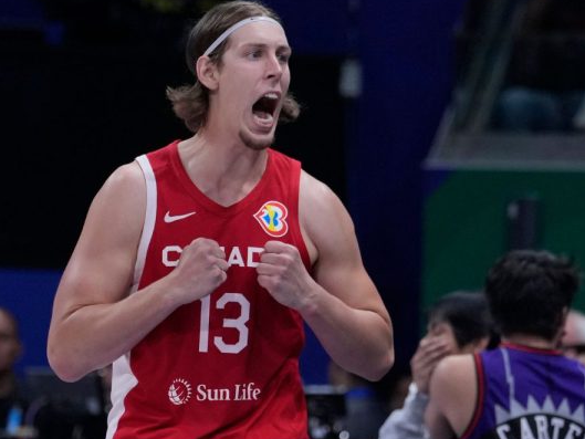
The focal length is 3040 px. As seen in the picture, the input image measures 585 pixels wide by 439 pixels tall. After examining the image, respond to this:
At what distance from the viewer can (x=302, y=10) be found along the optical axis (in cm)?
2027

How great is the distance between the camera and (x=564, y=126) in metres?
18.8

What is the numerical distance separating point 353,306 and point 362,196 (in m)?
12.1

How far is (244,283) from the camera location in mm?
7675

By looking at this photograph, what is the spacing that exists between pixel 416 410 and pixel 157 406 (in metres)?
2.54

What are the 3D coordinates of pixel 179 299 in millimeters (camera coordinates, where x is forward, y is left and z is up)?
(7263, 269, -190)

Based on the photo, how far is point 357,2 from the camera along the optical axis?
19.9 m

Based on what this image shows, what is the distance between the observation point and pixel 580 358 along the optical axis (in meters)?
12.1

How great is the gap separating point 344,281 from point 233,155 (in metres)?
0.45

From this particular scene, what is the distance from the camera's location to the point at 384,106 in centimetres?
1993

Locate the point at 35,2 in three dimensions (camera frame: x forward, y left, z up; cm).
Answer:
(2148, 181, 153)

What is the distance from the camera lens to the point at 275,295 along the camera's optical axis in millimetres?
7347

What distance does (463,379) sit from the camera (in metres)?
9.20

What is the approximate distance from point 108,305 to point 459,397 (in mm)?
1986

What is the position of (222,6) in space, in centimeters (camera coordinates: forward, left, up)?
(810, 19, 57)

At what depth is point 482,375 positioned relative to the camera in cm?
920

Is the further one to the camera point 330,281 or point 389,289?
point 389,289

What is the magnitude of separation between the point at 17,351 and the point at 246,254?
33.5 ft

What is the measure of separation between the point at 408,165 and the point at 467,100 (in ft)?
3.58

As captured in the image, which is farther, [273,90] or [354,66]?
[354,66]

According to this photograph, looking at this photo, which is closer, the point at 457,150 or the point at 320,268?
the point at 320,268
